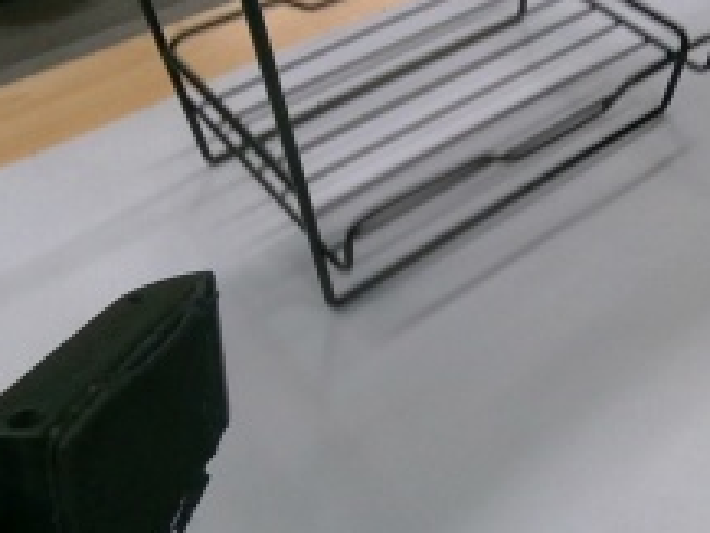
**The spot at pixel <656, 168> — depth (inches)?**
12.1 in.

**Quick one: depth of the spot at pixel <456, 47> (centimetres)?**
38.1 cm.

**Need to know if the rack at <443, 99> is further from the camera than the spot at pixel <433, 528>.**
Yes.

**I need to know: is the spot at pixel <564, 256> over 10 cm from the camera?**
Yes.

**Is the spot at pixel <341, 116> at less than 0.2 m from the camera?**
No.

